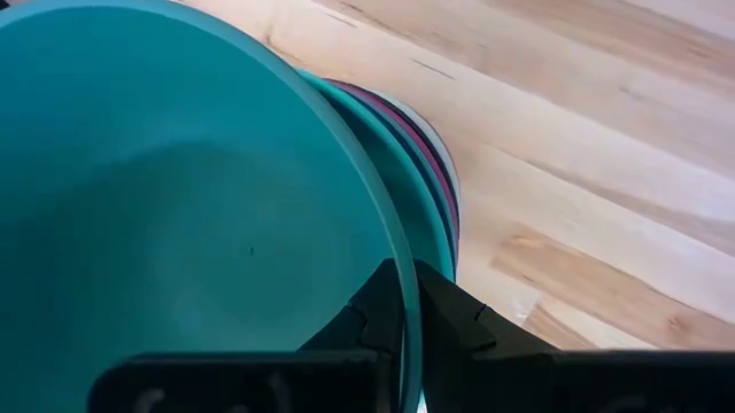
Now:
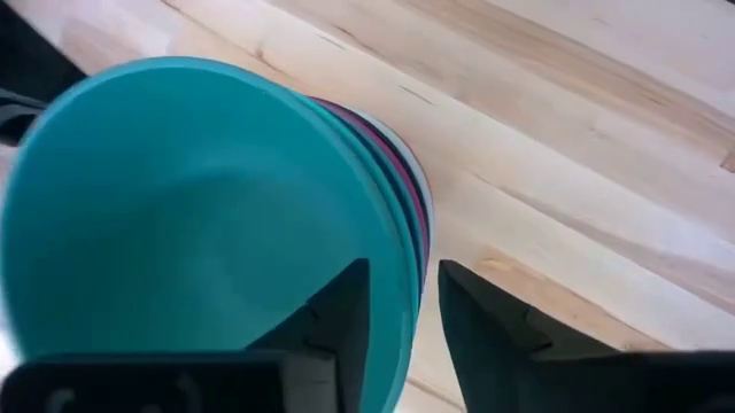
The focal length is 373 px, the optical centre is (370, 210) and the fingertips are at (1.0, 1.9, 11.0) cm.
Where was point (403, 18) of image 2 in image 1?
out of view
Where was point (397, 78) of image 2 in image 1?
[413, 53]
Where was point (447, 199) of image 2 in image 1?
[473, 177]
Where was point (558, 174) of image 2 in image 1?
[591, 143]
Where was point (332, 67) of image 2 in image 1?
[343, 46]
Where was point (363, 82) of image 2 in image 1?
[377, 59]
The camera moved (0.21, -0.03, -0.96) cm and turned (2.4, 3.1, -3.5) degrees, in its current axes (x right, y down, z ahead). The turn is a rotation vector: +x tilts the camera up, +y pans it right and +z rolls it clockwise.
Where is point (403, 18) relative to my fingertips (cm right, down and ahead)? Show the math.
In image 1: out of view, so can't triangulate
Estimated depth ≈ 29.5 cm
Right of the camera = (x - centre x) × depth / focal length = (403 - 370) × 29.5 / 373 = 2.6 cm
Down from the camera = (y - centre y) × depth / focal length = (18 - 210) × 29.5 / 373 = -15.2 cm
Offset = (right, down, depth) - fingertips = (2.6, -15.2, 29.5) - (1.0, 1.9, 11.0) = (1.6, -17.1, 18.5) cm
Between the fingers? no
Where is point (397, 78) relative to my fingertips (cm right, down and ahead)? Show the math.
In image 1: (413, 53)
Lens distortion: small
Corrected for the turn = (413, 53) rotated by (-2.4, -3.1, 3.5) degrees = (401, 74)
Parallax in x = 401 - 397 = 4 px, too small to triangulate
Estimated depth ≈ 30.2 cm
Right of the camera = (x - centre x) × depth / focal length = (397 - 370) × 30.2 / 373 = 2.2 cm
Down from the camera = (y - centre y) × depth / focal length = (78 - 210) × 30.2 / 373 = -10.7 cm
Offset = (right, down, depth) - fingertips = (2.2, -10.7, 30.2) - (1.0, 1.9, 11.0) = (1.2, -12.6, 19.2) cm
Between the fingers? no
